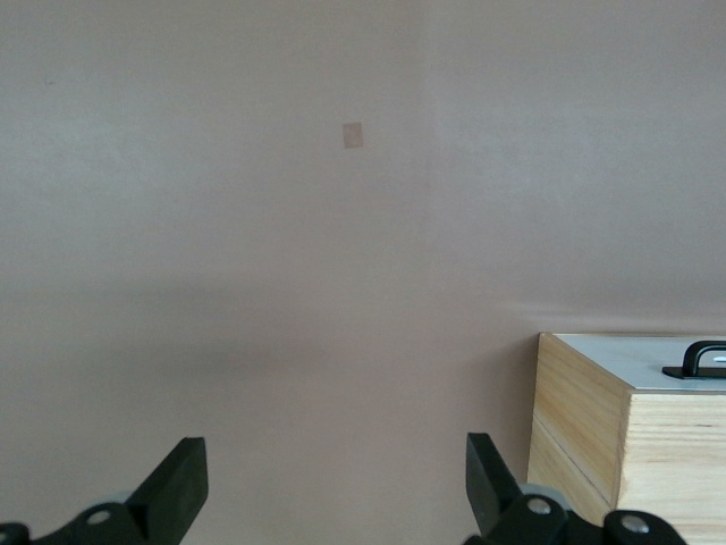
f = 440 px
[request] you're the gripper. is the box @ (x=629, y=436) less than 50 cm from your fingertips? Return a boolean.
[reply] true
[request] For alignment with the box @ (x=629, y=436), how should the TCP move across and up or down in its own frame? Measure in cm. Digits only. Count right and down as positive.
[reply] 24.0, 9.6
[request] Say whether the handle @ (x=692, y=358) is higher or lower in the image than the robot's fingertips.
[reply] higher
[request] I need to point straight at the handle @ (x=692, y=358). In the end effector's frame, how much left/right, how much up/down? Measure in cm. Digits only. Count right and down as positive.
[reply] 32.5, 3.8
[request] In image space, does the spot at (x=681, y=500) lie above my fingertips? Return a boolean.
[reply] false
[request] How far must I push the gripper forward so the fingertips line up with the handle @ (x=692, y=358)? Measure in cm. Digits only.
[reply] 25.4
